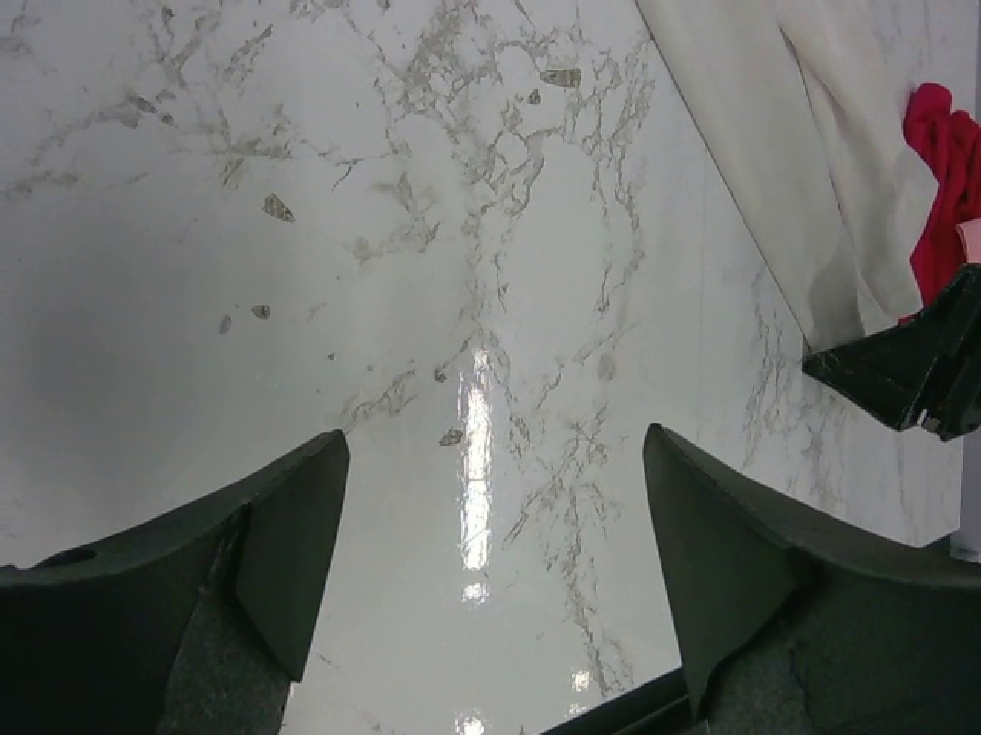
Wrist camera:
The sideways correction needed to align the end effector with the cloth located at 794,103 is 8 inches to the right.
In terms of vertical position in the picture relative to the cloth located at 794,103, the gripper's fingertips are further down.
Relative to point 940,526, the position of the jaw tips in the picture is higher.
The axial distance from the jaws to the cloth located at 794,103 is 12 inches.
